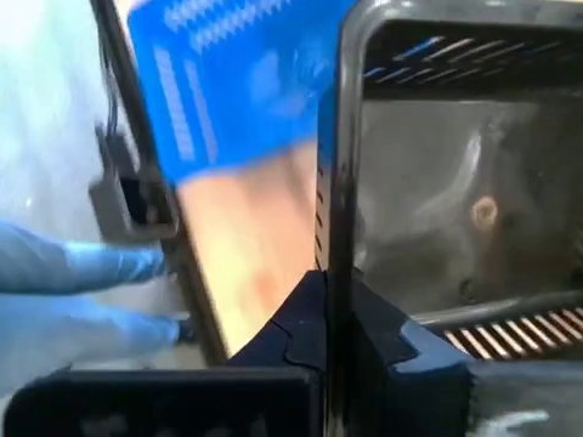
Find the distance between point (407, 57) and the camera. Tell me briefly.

Roughly 4.2 inches from the viewpoint.

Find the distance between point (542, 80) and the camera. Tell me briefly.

Roughly 5.8 inches from the viewpoint.

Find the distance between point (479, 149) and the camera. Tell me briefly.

Roughly 6.7 inches from the viewpoint.

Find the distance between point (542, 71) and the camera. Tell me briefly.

Roughly 5.1 inches from the viewpoint.

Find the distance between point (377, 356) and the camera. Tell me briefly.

Roughly 2.6 inches from the viewpoint.

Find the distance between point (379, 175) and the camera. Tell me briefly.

Roughly 6.3 inches from the viewpoint.

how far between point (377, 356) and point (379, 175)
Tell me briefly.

4.2 inches or so.

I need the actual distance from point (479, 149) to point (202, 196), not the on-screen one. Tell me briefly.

Best guess: 7.2 inches.

